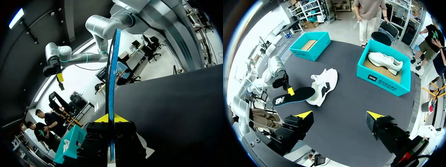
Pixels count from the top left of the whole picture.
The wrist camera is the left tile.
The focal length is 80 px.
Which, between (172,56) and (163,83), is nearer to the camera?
(163,83)

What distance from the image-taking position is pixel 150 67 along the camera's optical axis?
2.580 m

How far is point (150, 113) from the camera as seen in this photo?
0.276 m

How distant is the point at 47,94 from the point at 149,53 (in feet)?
15.752

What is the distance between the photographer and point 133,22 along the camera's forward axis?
39.1 cm

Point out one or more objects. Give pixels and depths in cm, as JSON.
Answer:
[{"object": "insole", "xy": [112, 80], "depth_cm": 8.5}]

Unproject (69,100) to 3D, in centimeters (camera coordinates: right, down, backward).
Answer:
(-172.2, 70.2, -269.8)

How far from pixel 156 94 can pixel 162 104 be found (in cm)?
8.7

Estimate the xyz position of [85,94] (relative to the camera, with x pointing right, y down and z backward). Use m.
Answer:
(-1.059, 0.442, -2.940)

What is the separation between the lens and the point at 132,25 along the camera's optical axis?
0.426 m

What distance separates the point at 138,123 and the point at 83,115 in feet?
10.116

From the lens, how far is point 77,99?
96.41 inches

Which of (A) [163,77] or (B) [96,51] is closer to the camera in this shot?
(A) [163,77]

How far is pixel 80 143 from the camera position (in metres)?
0.360

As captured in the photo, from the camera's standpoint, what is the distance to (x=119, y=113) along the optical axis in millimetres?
478

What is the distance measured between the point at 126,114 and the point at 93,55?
59.1cm

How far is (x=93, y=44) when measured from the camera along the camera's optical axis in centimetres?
329.4
